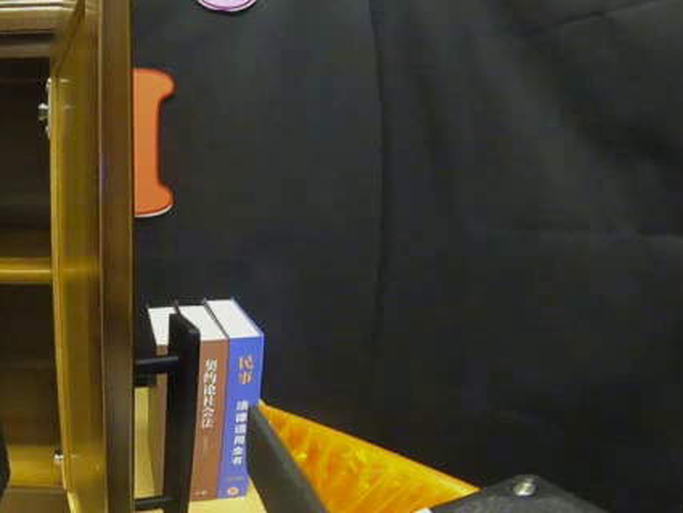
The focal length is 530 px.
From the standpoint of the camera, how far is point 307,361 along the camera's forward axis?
1.09m

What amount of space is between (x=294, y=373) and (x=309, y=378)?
0.126 feet

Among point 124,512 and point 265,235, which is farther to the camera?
point 265,235

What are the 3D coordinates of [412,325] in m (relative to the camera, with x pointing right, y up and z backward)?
(0.158, -0.163, -1.087)

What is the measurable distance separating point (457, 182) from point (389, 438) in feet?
2.06

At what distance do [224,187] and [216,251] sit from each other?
0.14 meters

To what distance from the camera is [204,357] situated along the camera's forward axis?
0.53 meters

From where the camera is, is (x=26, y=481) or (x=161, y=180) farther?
(x=161, y=180)

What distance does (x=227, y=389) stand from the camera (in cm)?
55.2

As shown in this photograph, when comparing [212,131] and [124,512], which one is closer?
[124,512]

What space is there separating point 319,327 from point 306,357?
79 millimetres

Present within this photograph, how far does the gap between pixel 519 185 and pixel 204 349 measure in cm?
64.9

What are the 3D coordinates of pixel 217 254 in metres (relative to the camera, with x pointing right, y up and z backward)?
(-0.235, 0.003, -0.962)

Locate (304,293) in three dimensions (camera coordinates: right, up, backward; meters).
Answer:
(-0.073, -0.084, -1.058)

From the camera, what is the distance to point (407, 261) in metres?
1.09

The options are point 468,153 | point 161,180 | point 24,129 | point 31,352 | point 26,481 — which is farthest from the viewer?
point 468,153

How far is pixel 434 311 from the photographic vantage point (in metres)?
1.05

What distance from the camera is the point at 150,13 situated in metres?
0.82

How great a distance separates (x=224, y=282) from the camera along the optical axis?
3.211 ft

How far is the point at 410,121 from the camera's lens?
105.6 cm

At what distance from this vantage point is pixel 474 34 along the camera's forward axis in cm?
92.3

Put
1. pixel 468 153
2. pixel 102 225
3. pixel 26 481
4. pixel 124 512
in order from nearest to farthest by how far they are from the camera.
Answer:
pixel 102 225, pixel 124 512, pixel 26 481, pixel 468 153

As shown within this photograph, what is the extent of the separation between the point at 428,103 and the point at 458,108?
0.08 meters
